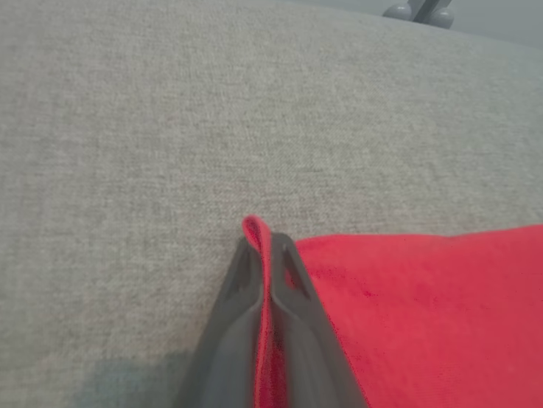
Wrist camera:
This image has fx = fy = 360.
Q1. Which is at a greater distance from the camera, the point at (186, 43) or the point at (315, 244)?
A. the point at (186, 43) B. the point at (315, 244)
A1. A

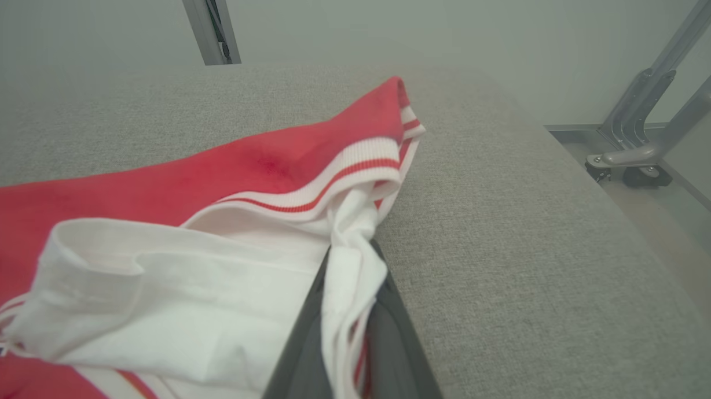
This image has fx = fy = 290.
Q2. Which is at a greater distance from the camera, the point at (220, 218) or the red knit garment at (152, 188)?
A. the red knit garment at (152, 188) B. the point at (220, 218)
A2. A

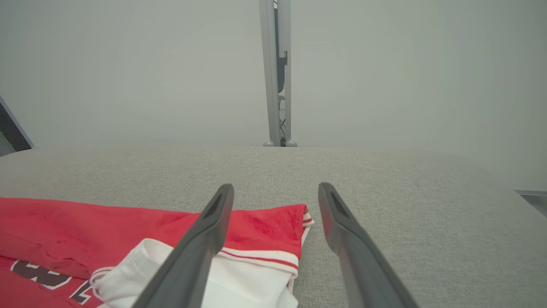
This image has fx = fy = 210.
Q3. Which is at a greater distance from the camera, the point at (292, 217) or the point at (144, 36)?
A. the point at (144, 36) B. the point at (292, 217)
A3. A

